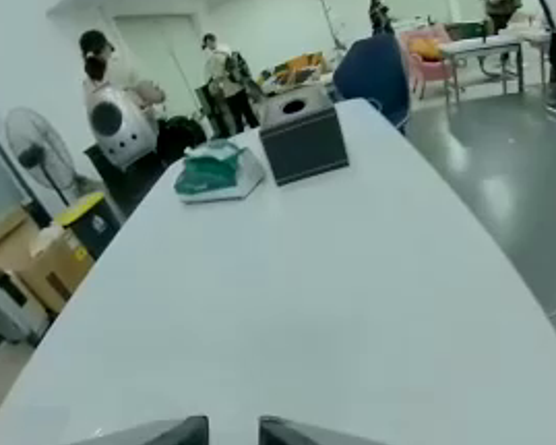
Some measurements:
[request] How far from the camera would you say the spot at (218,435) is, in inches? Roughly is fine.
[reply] About 8 in
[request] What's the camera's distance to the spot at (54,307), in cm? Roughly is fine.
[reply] About 170 cm
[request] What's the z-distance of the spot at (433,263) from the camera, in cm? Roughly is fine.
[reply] About 27 cm
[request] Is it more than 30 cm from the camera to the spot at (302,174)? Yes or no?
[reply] Yes
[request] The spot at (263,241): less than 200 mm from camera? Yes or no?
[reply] No
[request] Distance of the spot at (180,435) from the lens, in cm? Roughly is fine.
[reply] About 8 cm
